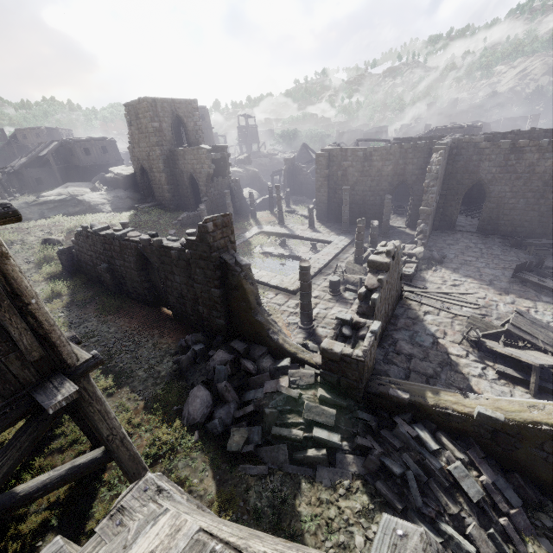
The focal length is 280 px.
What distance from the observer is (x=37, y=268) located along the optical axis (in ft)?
62.5

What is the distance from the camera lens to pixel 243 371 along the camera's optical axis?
10039 millimetres

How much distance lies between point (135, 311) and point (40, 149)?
3573 centimetres

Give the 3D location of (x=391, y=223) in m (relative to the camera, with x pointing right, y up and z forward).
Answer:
(10.99, 5.06, 26.34)

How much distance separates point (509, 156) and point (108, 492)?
27235mm

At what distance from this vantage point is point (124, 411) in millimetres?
9039

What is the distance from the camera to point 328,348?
821 centimetres

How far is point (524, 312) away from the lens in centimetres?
1128

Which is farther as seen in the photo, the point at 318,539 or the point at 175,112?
the point at 175,112

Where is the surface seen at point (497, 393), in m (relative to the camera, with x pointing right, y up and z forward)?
(7.37, -3.91, 9.23)

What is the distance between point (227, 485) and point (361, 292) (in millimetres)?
6786

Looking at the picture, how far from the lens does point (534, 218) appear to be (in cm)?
1969

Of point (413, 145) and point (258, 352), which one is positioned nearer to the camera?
point (258, 352)

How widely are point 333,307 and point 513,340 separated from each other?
7351 millimetres

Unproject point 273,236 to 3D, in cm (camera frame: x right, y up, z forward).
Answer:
(-28, 369, 2538)

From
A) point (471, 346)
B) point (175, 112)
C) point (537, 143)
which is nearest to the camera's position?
point (471, 346)

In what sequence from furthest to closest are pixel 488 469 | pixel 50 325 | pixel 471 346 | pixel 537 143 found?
pixel 537 143 → pixel 471 346 → pixel 488 469 → pixel 50 325

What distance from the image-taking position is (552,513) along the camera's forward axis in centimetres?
646

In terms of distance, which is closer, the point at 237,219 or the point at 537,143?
the point at 537,143

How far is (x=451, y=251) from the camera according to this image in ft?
64.3

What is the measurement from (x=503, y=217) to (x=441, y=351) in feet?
52.1

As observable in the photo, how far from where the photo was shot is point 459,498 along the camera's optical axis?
6.41m

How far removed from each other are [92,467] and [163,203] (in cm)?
2942
